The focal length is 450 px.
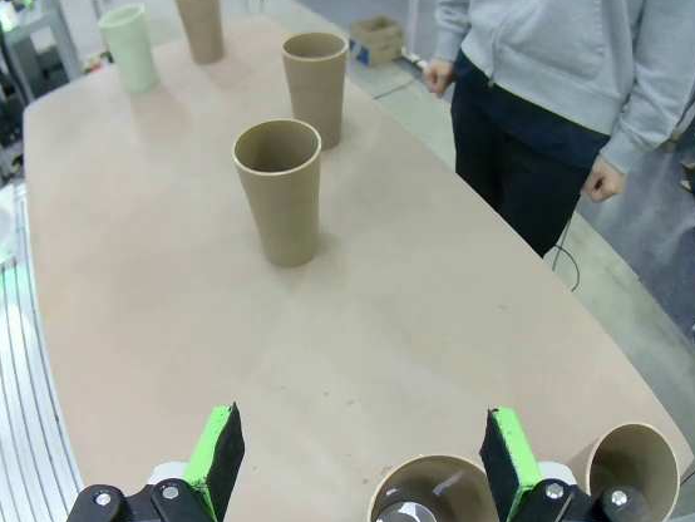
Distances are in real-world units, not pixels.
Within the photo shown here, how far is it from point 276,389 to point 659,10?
29.15 inches

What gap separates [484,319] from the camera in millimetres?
502

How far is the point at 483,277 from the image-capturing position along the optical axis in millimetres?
536

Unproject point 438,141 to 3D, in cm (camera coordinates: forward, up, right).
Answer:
(208.3, 57.3, 43.3)

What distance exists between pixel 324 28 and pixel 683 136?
2400mm

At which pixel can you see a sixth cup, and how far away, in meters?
(632, 469), 0.290 meters

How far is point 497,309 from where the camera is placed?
0.511 m

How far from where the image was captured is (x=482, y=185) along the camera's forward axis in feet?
3.357

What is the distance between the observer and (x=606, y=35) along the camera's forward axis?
0.563 metres

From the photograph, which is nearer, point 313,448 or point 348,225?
point 313,448

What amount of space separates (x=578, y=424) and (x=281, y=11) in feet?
11.100

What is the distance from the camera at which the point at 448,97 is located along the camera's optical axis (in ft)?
7.547

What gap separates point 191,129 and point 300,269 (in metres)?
0.349

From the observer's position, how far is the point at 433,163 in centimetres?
65.5

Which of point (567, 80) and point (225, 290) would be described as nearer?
point (225, 290)

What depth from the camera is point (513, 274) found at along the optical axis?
1.772 ft

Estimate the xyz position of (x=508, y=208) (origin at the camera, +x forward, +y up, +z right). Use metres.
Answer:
(0.946, 0.117, 0.352)

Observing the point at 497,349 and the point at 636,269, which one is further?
the point at 636,269
